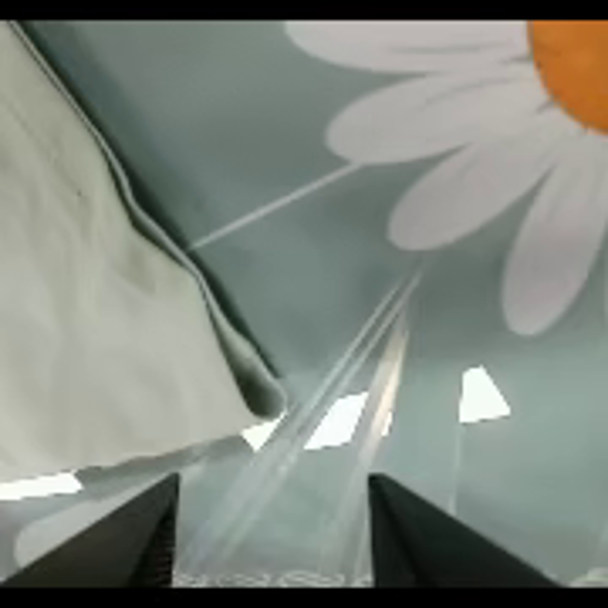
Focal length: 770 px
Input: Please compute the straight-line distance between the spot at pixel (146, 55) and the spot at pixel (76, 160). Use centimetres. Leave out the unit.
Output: 4
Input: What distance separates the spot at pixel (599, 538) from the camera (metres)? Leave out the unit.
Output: 0.20
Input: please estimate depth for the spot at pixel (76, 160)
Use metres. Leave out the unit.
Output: 0.21
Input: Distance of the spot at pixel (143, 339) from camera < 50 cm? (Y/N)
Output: Y
